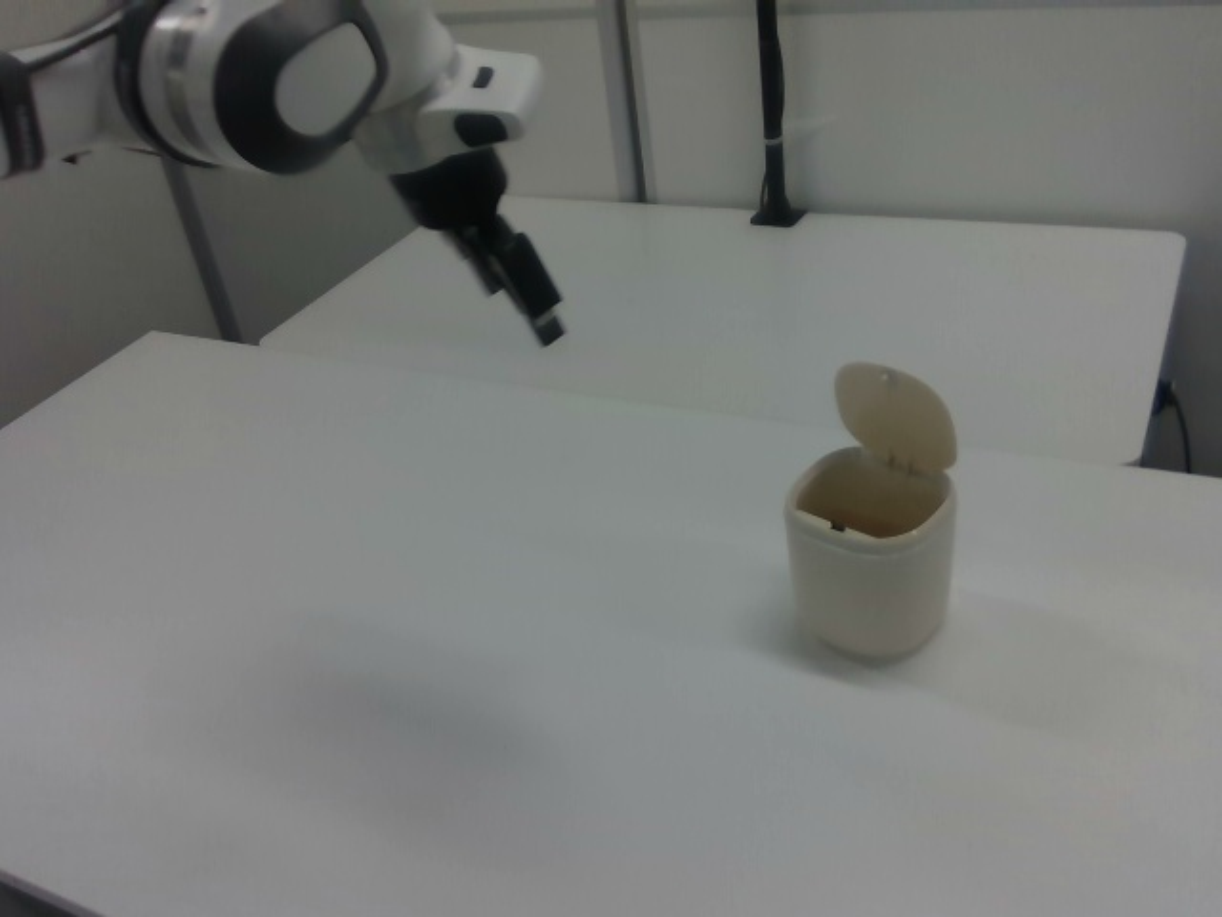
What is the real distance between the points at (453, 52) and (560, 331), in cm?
21.3
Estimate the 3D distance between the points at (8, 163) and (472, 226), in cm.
28.2
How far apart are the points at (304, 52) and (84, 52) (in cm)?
14.5
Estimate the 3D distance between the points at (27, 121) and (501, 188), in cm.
29.1
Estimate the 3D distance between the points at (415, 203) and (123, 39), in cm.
20.0
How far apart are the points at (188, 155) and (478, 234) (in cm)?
19.6
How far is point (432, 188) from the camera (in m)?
0.767
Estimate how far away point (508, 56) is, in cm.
74.6
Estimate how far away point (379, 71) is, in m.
0.672
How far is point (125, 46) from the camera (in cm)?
67.0
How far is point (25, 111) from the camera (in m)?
0.642
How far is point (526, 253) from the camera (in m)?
0.786
